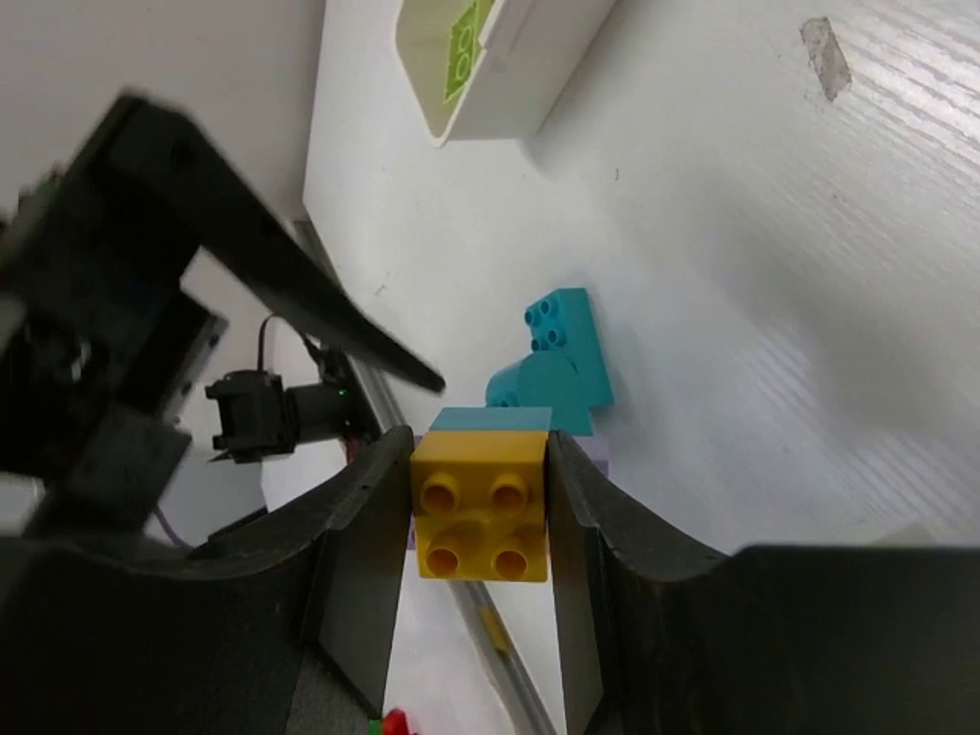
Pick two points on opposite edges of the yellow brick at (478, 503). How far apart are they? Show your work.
Real span ≈ 3.5 cm
Edges: (477, 579), (479, 432)
Apparent span = sqrt((479 - 477)^2 + (579 - 432)^2) = 147 px
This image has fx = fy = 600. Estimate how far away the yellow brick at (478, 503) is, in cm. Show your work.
Depth = focal length * real span / apparent span = 600 * 3.5 / 147 = 14.3 cm
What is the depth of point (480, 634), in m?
0.459
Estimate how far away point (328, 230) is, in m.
0.683
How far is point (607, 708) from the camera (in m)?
0.068
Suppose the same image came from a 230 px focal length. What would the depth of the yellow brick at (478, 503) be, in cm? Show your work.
Depth = focal length * real span / apparent span = 230 * 3.5 / 147 = 5.5 cm
